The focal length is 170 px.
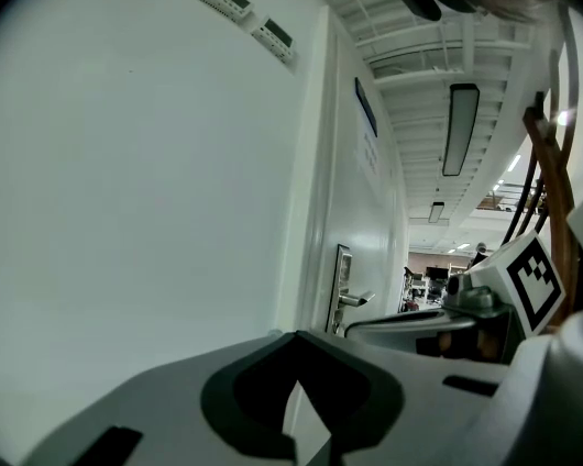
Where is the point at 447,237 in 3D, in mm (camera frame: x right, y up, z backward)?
(4460, -44, -3710)

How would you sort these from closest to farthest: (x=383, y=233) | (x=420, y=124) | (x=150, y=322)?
(x=150, y=322), (x=383, y=233), (x=420, y=124)

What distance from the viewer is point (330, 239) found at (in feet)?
1.154

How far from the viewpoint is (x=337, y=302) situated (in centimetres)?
36.0

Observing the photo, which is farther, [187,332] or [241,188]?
[241,188]

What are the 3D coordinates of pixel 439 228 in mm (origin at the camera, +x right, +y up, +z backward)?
(3862, 212, -3487)

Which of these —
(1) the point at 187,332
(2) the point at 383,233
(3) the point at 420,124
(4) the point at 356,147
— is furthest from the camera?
(3) the point at 420,124

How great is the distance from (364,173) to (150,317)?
64.3cm

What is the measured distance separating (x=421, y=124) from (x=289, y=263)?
2126 mm

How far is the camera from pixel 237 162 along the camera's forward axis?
183 millimetres

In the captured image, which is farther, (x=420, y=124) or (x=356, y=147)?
(x=420, y=124)

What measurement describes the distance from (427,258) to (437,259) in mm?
433

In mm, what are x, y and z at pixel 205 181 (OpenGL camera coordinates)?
(-86, 53, -155)

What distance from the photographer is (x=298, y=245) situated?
0.236 metres

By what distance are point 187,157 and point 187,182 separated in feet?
0.082

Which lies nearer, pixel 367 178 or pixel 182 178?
pixel 182 178

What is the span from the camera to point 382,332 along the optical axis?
10.9 centimetres

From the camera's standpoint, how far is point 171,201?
0.429ft

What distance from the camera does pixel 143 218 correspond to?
11.3 cm

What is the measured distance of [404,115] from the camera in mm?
1317

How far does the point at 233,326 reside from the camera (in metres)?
0.178

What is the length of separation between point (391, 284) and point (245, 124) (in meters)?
1.541

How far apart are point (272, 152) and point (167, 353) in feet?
0.889
